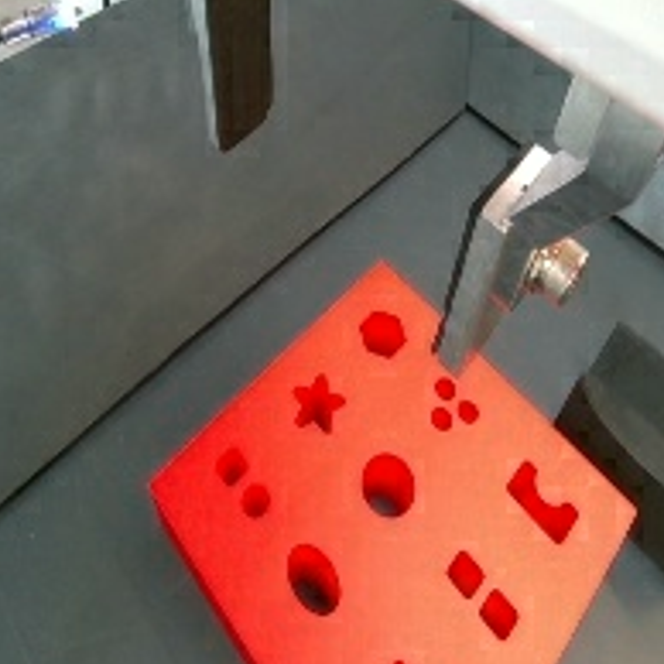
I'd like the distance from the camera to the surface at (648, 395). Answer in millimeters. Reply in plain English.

The surface at (648, 395) sits 443 mm from the camera.

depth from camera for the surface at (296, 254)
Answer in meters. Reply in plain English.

Looking through the camera, the surface at (296, 254) is about 0.517 m away.

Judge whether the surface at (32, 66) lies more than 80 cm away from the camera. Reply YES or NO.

NO

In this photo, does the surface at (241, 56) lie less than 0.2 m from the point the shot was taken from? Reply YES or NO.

YES

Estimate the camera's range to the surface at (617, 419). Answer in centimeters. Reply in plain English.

The depth of the surface at (617, 419) is 44.5 cm.

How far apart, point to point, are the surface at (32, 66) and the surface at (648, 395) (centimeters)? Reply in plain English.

The 3D distance between the surface at (32, 66) and the surface at (648, 395) comes to 49.4 cm.

